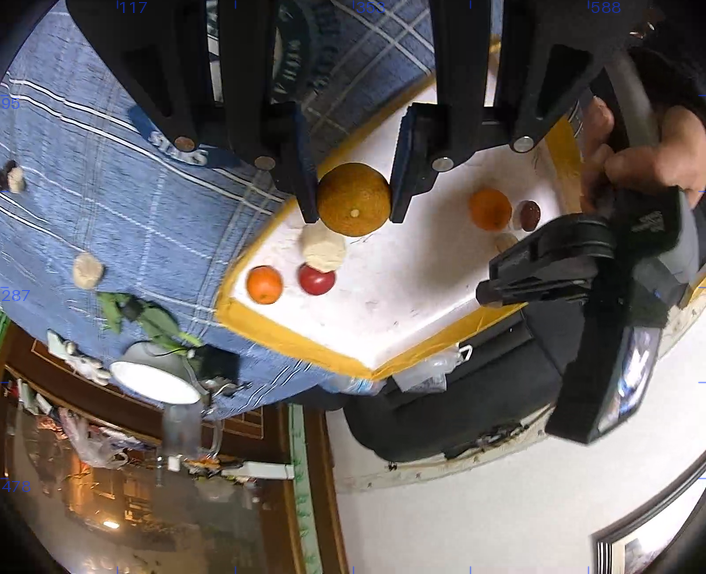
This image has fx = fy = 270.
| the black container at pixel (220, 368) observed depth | 30.1 centimeters. |
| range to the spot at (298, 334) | 29.5 centimeters. |
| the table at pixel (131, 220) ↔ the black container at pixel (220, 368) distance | 20.8 centimeters. |
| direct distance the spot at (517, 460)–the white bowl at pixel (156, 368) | 119.1 centimeters. |
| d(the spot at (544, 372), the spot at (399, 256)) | 80.1 centimeters. |
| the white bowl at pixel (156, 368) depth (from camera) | 26.7 centimeters. |
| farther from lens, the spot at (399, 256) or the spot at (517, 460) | The spot at (517, 460). |
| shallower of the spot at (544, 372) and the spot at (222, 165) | The spot at (222, 165). |
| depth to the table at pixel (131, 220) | 17.4 centimeters. |
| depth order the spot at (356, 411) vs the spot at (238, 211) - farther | The spot at (356, 411). |
